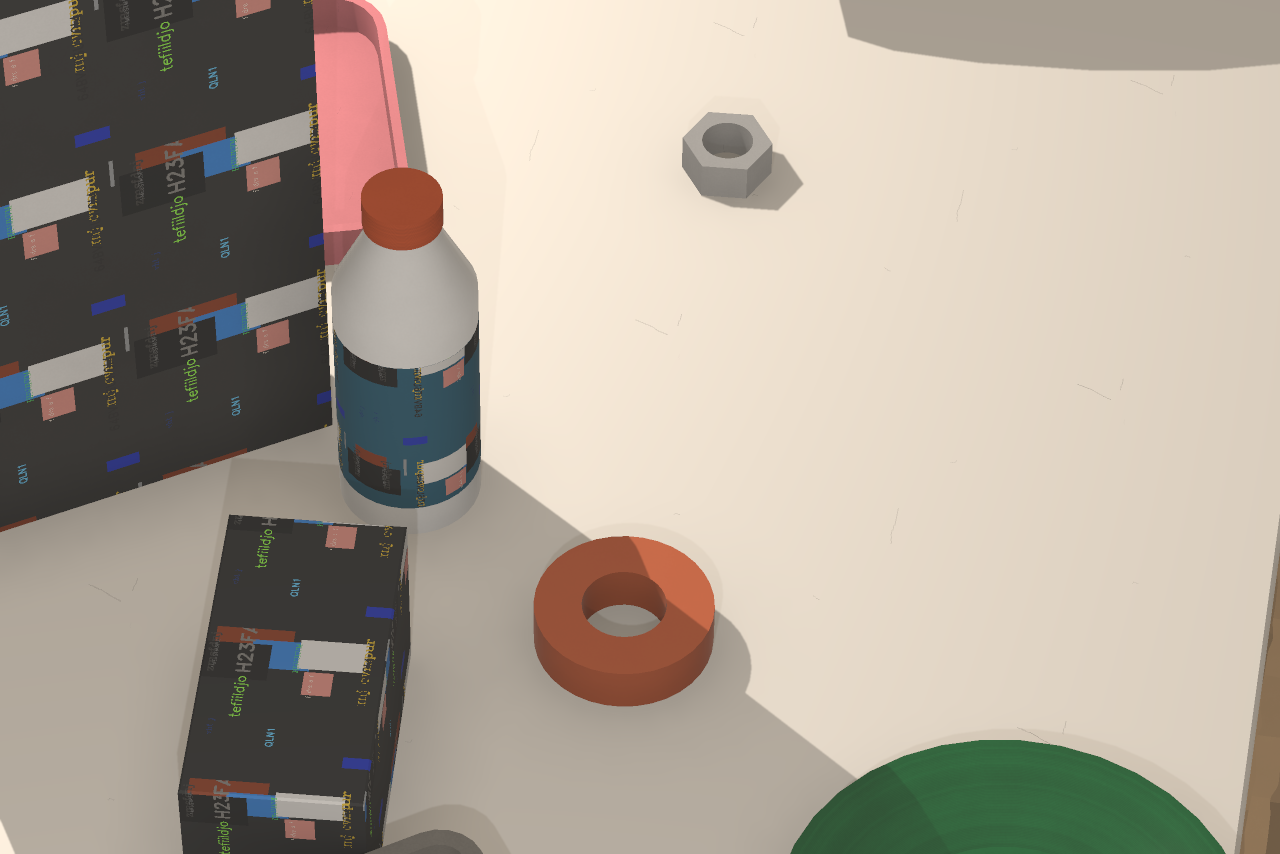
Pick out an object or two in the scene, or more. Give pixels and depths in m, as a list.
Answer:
- nut [730, 140]: 2.035 m
- box [299, 690]: 1.748 m

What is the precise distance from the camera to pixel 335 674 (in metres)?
1.753

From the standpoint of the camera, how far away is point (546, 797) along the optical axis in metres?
1.810

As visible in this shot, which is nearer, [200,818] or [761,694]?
[200,818]

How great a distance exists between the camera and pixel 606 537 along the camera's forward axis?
6.138 feet

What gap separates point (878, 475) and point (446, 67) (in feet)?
0.942

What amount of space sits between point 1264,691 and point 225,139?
3.569ft

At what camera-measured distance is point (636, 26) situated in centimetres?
209.1

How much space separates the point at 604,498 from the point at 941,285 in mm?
179

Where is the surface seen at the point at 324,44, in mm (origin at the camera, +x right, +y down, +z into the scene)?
(-133, -161, 2076)

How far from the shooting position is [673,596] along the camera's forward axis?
6.074 feet

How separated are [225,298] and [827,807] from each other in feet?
0.984

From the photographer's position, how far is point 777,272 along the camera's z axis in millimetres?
1994

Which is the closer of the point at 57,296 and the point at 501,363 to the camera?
the point at 57,296

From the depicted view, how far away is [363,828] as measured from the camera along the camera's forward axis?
67.83 inches

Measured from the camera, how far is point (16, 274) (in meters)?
1.799

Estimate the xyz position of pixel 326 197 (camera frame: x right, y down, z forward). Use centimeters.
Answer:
(-12.8, -9.4, 201.5)

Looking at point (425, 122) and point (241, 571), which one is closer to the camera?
point (241, 571)
